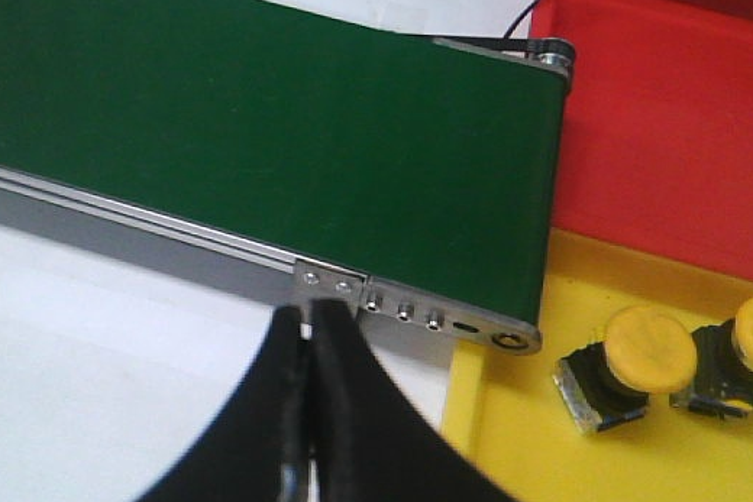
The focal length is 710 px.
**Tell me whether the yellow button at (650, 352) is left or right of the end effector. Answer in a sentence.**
Compared with the jaws, the yellow button at (650, 352) is off to the right.

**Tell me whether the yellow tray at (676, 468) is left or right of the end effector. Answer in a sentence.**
Compared with the jaws, the yellow tray at (676, 468) is off to the right.

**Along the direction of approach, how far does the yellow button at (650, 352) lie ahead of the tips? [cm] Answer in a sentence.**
Counting only the direction the gripper points, the yellow button at (650, 352) is ahead of the jaw tips by 15.9 centimeters.

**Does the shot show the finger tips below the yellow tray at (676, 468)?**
No.

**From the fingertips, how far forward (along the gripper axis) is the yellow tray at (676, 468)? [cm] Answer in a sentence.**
Projected onto the approach axis, the distance from the fingertips to the yellow tray at (676, 468) comes to 17.8 centimeters.

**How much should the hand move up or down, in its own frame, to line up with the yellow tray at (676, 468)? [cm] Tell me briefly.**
It's 18.8 centimeters down in the gripper's frame.

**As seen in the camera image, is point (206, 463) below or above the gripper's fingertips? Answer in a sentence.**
Point (206, 463) appears below the gripper's fingertips in the camera image.

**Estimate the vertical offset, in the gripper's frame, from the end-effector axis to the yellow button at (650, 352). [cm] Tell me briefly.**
Go 10.9 centimeters down.

